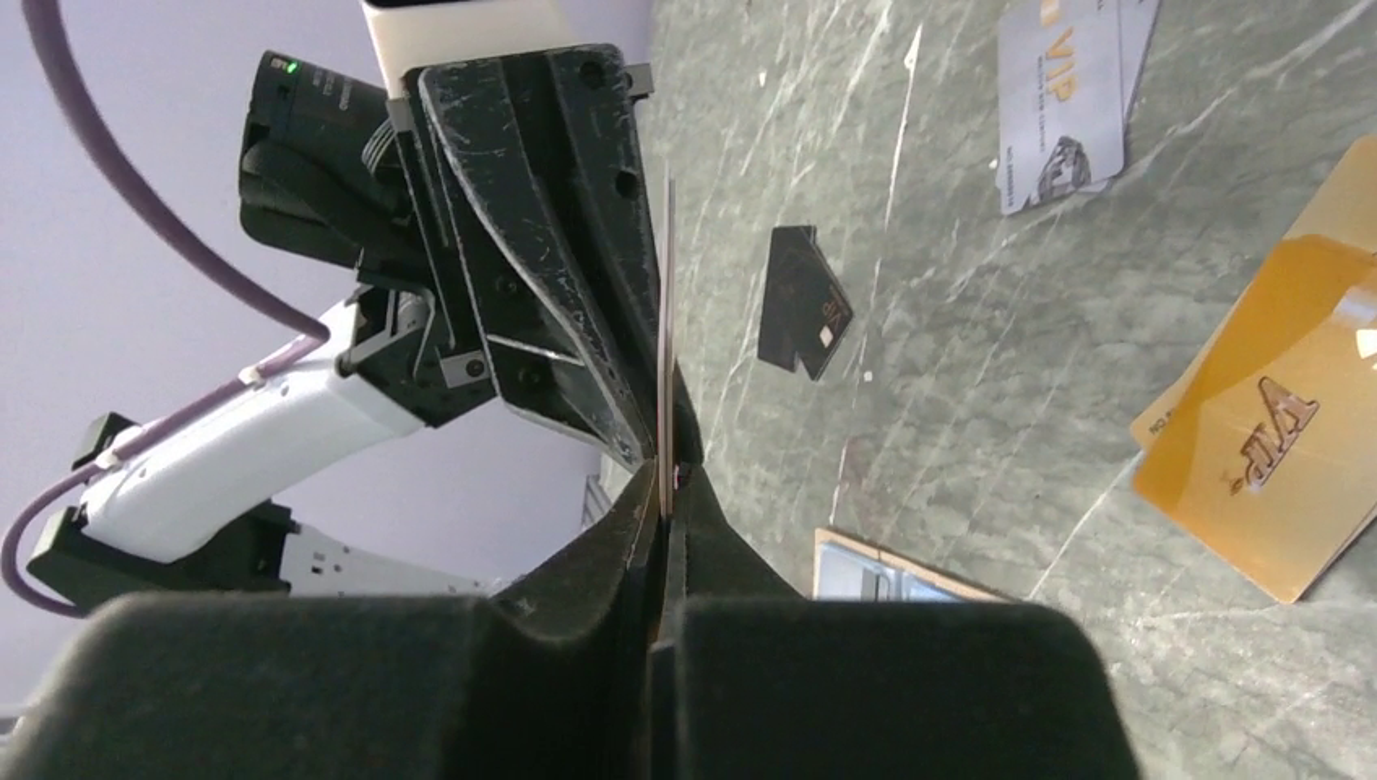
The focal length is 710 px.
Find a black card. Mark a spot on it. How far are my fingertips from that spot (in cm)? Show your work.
Where the fingertips would meet: at (674, 475), depth ≈ 14.9 cm
Black card: at (806, 307), depth ≈ 43.0 cm
Forward = object depth - fingertip depth = 43.0 - 14.9 = 28.1 cm
Right of the fingertips ≈ 7.0 cm
Down from the fingertips ≈ -6.7 cm
Total distance = √(forward² + right² + down²) = √(28.1² + 7.0² + (-6.7)²) = 29.7 cm
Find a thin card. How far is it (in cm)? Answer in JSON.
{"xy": [1059, 33], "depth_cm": 26.6}
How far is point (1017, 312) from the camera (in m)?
0.282
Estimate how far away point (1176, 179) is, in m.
0.224
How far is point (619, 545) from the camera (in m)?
0.096
